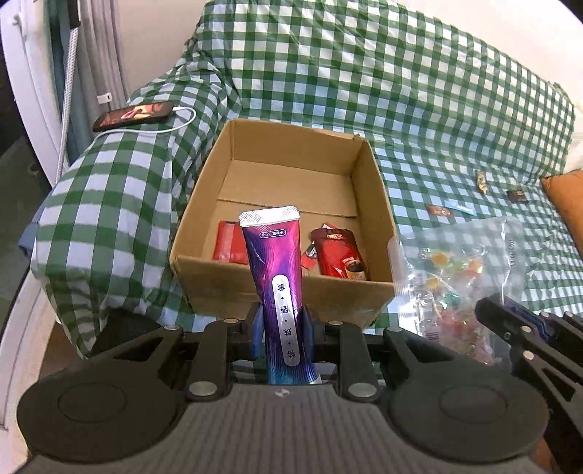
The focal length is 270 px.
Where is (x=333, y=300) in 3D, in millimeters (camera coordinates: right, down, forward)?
(61, 71, 328)

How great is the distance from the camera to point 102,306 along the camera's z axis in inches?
11.23

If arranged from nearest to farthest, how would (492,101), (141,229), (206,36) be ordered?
1. (141,229)
2. (206,36)
3. (492,101)

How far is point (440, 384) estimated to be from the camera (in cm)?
5.5

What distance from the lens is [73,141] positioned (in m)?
0.66

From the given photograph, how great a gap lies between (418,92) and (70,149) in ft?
3.77

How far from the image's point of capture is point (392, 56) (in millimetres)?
586

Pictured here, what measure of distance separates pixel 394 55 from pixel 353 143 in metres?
0.38

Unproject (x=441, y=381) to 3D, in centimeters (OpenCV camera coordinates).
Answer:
(4.1, 3.7, 5.6)

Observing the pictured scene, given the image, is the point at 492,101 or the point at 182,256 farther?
the point at 492,101

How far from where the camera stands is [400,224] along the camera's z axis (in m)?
0.54

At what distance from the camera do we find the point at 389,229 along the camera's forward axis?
0.36 m

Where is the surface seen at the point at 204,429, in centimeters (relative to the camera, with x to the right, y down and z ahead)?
(-1.6, 3.8, 4.4)

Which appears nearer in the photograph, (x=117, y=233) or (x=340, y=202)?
(x=117, y=233)

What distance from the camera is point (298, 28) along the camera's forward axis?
1.839ft

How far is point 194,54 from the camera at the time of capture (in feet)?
1.97

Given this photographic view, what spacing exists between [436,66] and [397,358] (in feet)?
2.83

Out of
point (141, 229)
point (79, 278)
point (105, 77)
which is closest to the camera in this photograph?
point (79, 278)

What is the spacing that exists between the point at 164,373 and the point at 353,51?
0.80m

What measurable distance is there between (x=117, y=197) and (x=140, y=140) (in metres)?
0.13

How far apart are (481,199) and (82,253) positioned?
0.92 m

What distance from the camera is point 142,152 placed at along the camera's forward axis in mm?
375
